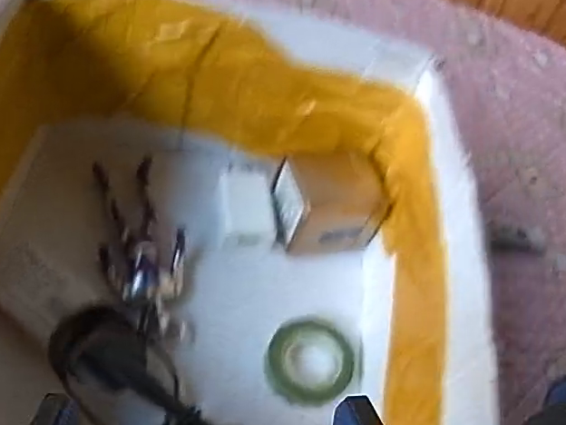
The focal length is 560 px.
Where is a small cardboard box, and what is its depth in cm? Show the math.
Position in the image: (327, 198)
Opposite edges: (324, 153), (336, 251)
Apparent size = √((336 − 324)² + (251 − 153)²) = 99 px
Actual size ≈ 5.7 cm
Depth = focal length × actual size ÷ apparent size = 560 × 5.7 ÷ 99 = 32.2 cm
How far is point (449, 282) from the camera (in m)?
0.218
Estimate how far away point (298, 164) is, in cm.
31.0
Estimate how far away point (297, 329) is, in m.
0.303
